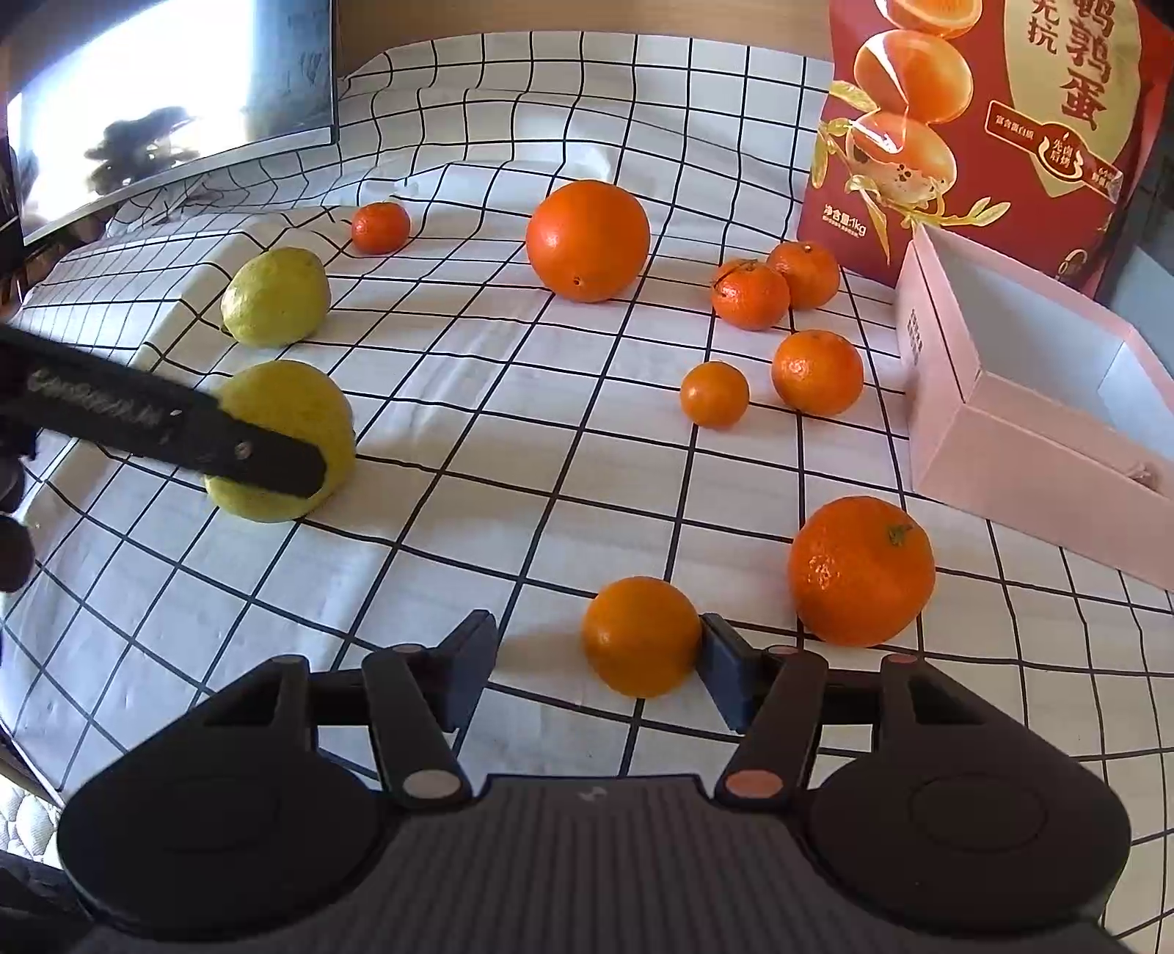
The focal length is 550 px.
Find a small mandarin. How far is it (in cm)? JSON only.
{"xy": [640, 635], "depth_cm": 12.7}
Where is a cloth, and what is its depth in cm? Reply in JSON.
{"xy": [514, 412], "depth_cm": 24.1}
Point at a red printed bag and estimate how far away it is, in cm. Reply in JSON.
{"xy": [976, 125], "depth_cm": 23.1}
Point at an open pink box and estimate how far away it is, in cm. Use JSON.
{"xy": [1028, 412], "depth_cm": 16.0}
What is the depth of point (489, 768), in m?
0.140
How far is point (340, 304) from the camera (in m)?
0.315
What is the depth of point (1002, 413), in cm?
16.6
